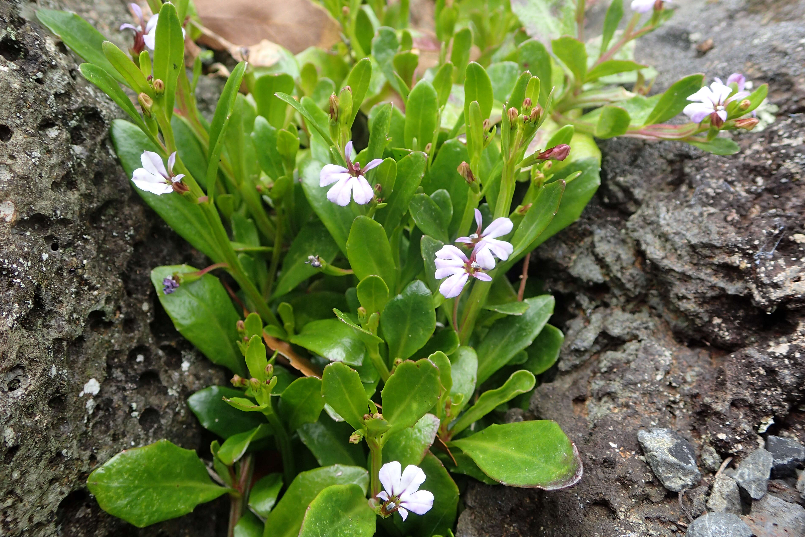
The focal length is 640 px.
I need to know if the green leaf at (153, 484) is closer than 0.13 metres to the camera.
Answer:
No
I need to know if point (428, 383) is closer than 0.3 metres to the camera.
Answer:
Yes
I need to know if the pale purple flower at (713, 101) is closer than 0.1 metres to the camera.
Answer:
No
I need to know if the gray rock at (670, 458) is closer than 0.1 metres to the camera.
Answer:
No
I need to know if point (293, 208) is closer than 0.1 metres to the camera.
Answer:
No
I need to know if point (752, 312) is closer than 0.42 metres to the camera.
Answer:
Yes
